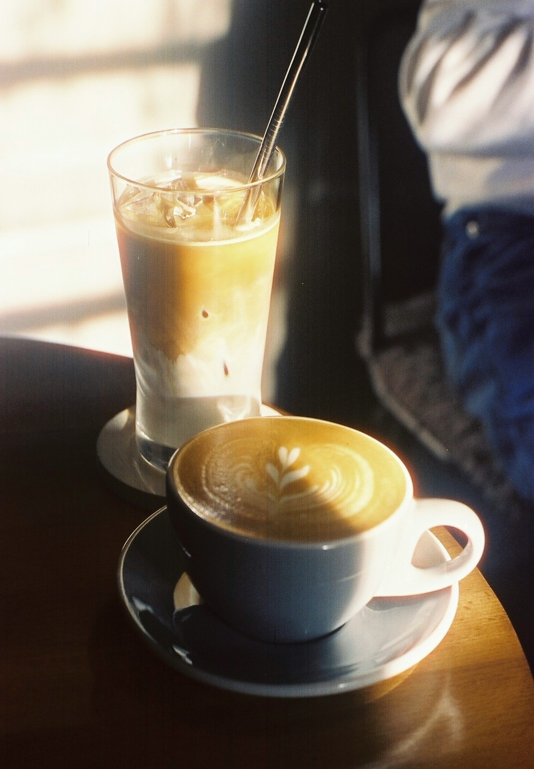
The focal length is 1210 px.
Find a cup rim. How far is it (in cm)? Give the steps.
Pixel: (288, 541)
Opposite edges: (168, 493), (412, 502)
Apparent size = √((412 - 168)² + (502 - 493)²) = 244 px
Real size ≈ 9.2 cm
Depth = focal length × real size / apparent size = 1210 × 9.2 / 244 = 45.6 cm
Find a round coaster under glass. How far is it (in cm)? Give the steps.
Pixel: (131, 461)
Opposite edges: (102, 466), (279, 412)
Apparent size = √((279 - 102)² + (466 - 412)²) = 185 px
Real size ≈ 9.3 cm
Depth = focal length × real size / apparent size = 1210 × 9.3 / 185 = 60.8 cm
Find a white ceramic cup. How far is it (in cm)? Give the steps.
Pixel: (296, 554)
Opposite edges: (169, 504), (480, 554)
Apparent size = √((480 - 169)² + (554 - 504)²) = 315 px
Real size ≈ 12.4 cm
Depth = focal length × real size / apparent size = 1210 × 12.4 / 315 = 47.6 cm
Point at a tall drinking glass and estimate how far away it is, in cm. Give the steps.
Pixel: (195, 278)
Opposite edges: (163, 467), (200, 128)
Apparent size = √((200 - 163)² + (467 - 128)²) = 341 px
Real size ≈ 16.9 cm
Depth = focal length × real size / apparent size = 1210 × 16.9 / 341 = 60.0 cm
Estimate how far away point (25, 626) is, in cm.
50.6
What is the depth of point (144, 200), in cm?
57.5
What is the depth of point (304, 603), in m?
0.465
